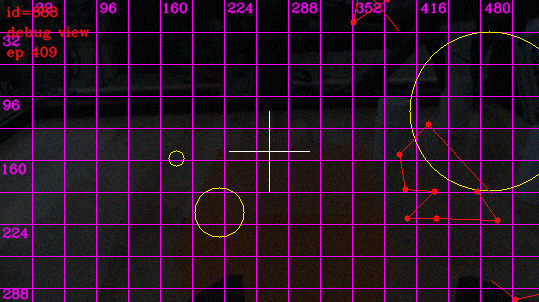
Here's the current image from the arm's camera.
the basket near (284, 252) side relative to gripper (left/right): Left
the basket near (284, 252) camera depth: 38.6 cm
